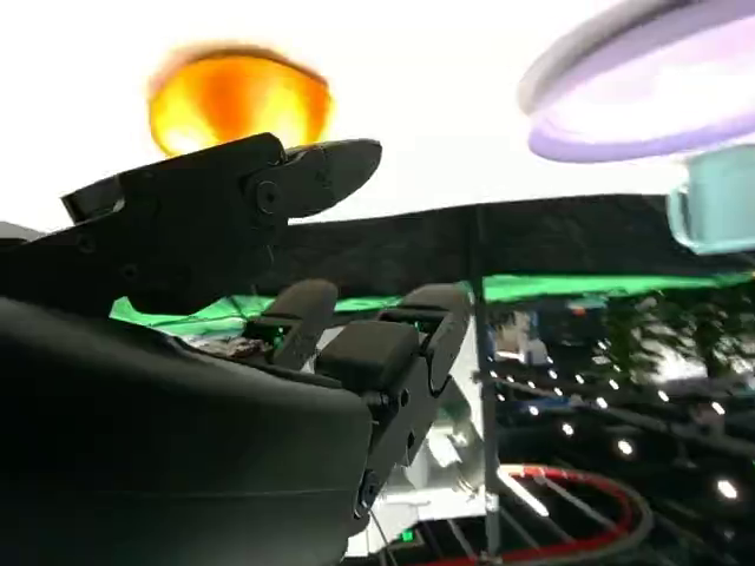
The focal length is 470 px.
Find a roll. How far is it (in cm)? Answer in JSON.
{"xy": [237, 100], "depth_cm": 24.3}
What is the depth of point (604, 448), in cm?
492.0
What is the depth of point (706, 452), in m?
4.21
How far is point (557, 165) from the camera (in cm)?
45.7
